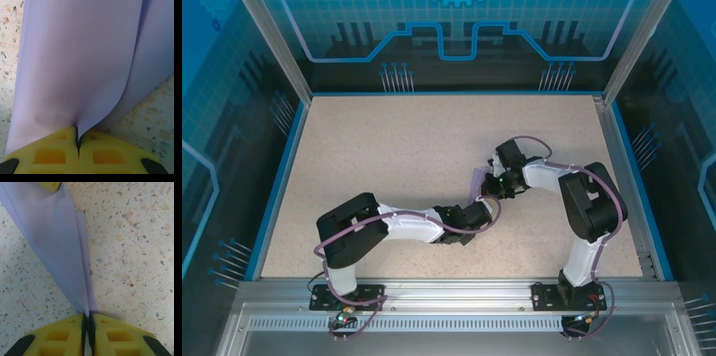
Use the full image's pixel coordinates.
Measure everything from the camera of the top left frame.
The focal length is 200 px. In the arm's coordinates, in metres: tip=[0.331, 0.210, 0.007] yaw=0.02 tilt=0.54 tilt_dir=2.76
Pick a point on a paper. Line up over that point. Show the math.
Paper: pixel (81, 33)
Spot straight below the gripper: (81, 135)
Offset right in the image: about 0.003 m
Offset up in the image: about 0.050 m
Image right, in the arm's axes = (cos(yaw), sin(yaw)) = (cos(0.02), sin(0.02)) = (1.000, 0.020)
Image up, in the arm's axes = (-sin(yaw), cos(yaw)) = (-0.020, 1.000)
Move = offset right * image right + offset up * image up = 0.003 * (1.000, 0.020) + 0.050 * (-0.020, 1.000) = (0.002, 0.050) m
Target = tip + move = (0.331, 0.210) + (0.002, 0.050) = (0.333, 0.260) m
Length of the move = sqrt(0.002^2 + 0.050^2) = 0.050 m
Already lined up (within 0.02 m)? 0.050 >= 0.02, so no
